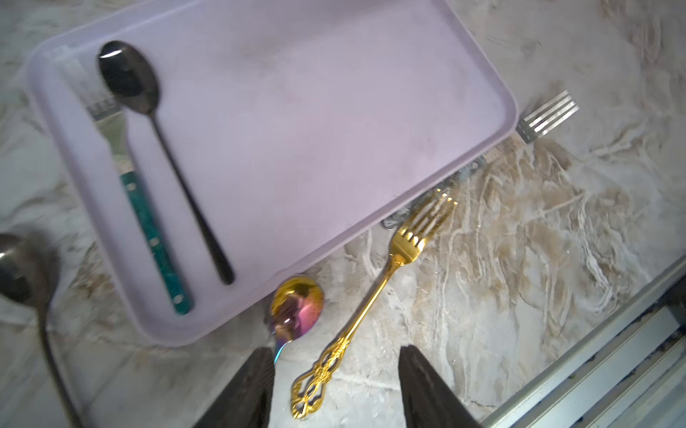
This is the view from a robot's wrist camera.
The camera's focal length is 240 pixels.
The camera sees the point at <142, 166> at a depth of 0.20 m.
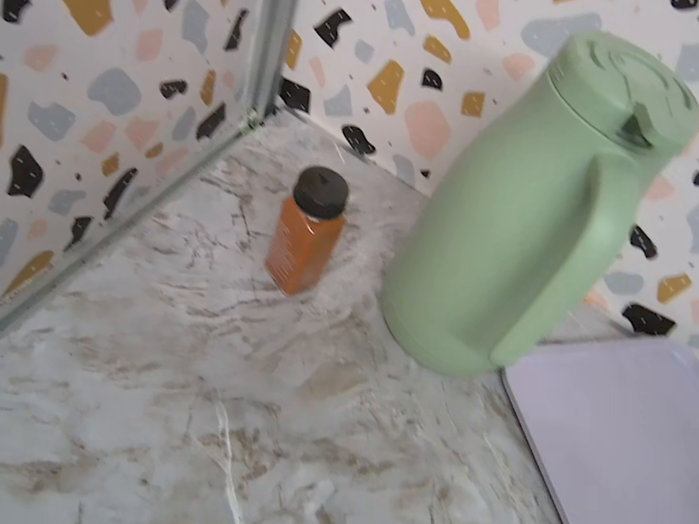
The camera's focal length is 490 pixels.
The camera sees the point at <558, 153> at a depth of 0.30 m.
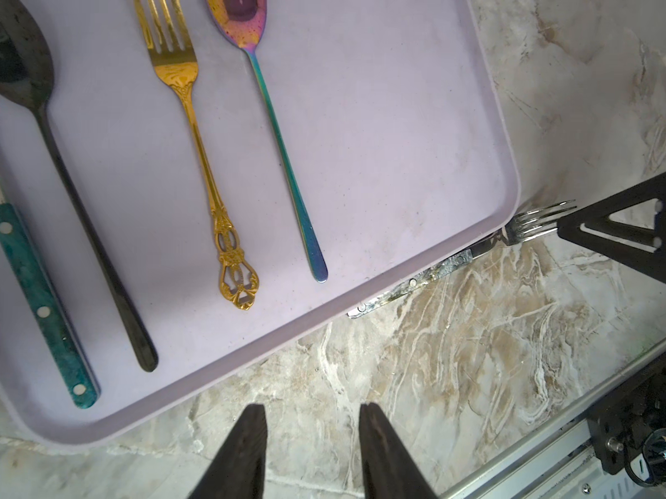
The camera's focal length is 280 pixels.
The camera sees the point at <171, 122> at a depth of 0.17 m.
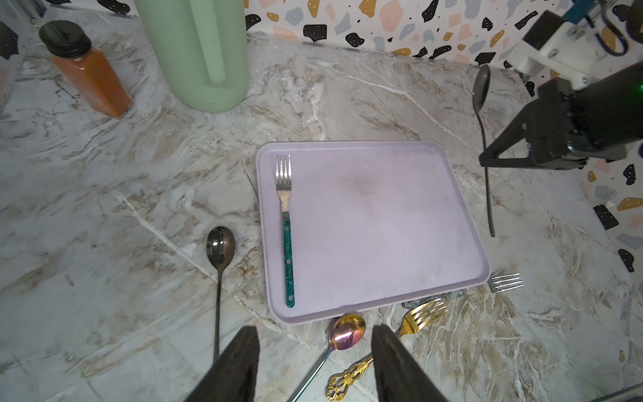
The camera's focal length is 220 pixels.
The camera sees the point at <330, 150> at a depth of 0.41 m.
